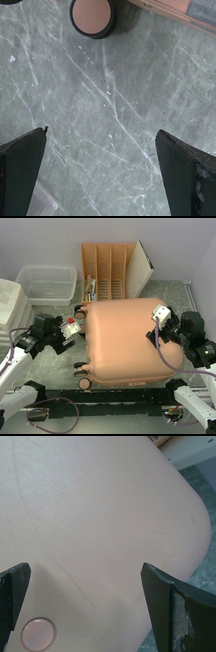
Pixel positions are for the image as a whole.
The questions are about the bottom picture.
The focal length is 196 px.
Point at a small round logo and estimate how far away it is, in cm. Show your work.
Location: (38, 634)
Edge pixels: (21, 634), (54, 634)
Size in pixels = 54 - 21 = 33 px
Physical size: about 2.7 cm
Distance from the camera = focal length * physical size / size in pixels = 196 * 2.7 / 33 = 16.0 cm
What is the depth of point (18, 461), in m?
0.18
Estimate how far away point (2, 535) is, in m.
0.16
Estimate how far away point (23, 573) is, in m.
0.14
